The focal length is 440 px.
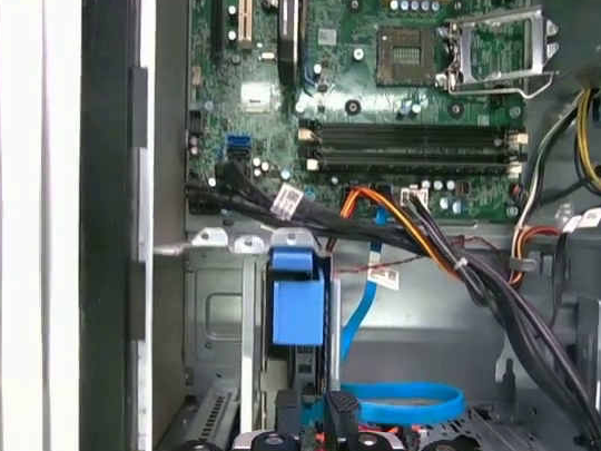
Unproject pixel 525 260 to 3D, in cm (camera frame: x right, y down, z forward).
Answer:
(15.2, 2.3, 30.1)

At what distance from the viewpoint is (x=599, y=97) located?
33.8 centimetres

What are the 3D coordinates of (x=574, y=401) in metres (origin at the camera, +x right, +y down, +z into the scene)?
(0.135, 0.086, 0.216)

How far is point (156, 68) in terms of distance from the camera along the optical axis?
177mm

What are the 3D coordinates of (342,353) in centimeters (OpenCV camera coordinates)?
(2.6, 7.9, 27.1)

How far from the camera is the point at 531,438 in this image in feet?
0.99

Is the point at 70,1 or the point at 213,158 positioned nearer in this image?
the point at 213,158

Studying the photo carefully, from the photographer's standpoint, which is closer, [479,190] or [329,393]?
[329,393]

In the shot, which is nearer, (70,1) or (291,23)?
(291,23)

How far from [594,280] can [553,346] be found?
0.05 m

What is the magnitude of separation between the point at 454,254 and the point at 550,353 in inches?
3.00

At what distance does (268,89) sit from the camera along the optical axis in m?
0.33

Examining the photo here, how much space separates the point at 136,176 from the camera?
0.17 meters

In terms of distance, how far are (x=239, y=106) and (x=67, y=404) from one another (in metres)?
0.27

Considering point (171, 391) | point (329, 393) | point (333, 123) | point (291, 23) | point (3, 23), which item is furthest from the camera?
point (3, 23)

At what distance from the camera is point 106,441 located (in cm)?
16.5

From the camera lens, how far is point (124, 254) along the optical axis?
0.547 feet

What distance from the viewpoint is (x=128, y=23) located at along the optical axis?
0.554 ft

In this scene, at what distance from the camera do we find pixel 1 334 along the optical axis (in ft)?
1.11

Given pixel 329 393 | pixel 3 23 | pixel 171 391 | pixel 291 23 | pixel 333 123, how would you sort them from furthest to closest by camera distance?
1. pixel 3 23
2. pixel 333 123
3. pixel 171 391
4. pixel 291 23
5. pixel 329 393

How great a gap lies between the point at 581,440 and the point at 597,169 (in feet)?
0.68

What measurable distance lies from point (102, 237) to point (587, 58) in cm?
29.2

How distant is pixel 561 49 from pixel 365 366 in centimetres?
26.1
